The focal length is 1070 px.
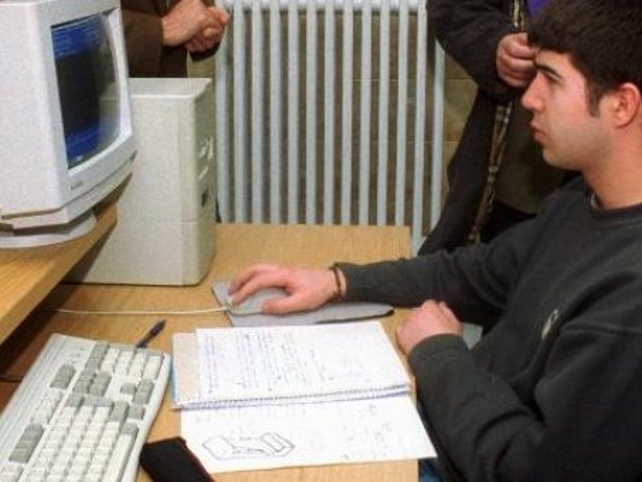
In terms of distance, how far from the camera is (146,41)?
2.28 metres

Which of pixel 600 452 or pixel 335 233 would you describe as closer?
pixel 600 452

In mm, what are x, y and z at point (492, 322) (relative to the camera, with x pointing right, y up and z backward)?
(292, -139, -1800)

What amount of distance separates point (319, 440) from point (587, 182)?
1.69ft

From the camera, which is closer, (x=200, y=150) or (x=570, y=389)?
(x=570, y=389)

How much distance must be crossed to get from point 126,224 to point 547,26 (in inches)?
30.4

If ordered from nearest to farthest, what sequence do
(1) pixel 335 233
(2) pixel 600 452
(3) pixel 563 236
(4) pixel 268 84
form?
(2) pixel 600 452 → (3) pixel 563 236 → (1) pixel 335 233 → (4) pixel 268 84

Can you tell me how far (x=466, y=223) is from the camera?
242cm

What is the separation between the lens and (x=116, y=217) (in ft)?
5.80

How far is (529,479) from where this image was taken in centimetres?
124

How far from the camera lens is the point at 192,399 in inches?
54.0

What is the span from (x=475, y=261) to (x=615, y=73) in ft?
1.57

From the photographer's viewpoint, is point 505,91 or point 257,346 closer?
point 257,346

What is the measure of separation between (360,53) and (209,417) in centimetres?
209

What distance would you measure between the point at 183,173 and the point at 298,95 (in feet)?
5.36

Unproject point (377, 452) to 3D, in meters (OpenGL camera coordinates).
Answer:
(0.07, -0.25, -1.25)

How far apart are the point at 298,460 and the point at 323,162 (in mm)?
2246

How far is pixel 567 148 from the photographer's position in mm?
1409

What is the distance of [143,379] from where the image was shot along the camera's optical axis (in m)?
1.40

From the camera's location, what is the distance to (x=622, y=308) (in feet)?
3.94

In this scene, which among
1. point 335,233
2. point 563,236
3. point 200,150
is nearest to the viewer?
point 563,236

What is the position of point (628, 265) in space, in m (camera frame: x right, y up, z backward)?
(0.36, -0.03, -1.24)

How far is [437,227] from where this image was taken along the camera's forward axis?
97.2 inches
